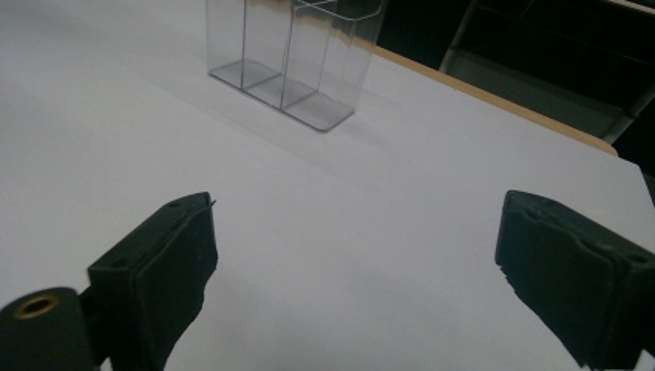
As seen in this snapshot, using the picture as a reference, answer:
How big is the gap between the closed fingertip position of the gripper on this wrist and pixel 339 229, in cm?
8.5

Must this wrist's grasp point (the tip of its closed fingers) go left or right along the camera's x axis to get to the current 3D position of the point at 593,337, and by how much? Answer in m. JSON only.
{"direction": "right", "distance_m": 0.043}

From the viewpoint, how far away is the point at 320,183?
0.222 meters

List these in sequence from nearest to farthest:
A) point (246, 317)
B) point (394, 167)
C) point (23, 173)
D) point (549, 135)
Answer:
point (246, 317), point (23, 173), point (394, 167), point (549, 135)

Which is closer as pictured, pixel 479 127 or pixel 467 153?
pixel 467 153

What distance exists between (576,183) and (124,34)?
443mm

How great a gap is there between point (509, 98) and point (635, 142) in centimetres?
52.4

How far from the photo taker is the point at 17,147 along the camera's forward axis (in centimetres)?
19.0

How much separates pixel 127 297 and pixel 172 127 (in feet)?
0.651

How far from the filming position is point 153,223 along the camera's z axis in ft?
0.244

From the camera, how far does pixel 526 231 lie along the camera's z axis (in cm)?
8.2

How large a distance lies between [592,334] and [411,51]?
1.881 metres

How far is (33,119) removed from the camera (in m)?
0.209

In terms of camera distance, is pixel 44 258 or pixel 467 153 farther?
pixel 467 153

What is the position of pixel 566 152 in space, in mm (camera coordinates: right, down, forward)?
(242, -33, 337)

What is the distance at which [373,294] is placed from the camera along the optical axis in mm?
167

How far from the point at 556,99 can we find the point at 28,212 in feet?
5.850

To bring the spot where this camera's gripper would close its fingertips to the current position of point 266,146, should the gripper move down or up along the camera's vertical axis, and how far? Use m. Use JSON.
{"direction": "up", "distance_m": 0.034}

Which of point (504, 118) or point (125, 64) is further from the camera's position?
point (504, 118)

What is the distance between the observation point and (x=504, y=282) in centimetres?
19.1

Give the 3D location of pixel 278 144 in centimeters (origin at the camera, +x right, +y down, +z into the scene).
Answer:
(-3.5, -2.9, 24.5)

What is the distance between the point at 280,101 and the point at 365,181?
0.098m

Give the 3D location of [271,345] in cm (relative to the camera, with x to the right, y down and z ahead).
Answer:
(-2.3, 6.7, 13.9)

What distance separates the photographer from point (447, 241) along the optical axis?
206 mm

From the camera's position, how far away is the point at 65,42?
289 mm

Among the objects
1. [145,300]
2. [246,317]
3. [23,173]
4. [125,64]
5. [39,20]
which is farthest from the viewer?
[39,20]

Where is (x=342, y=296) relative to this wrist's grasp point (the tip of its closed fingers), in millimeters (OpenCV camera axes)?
(-1, 47, 51)
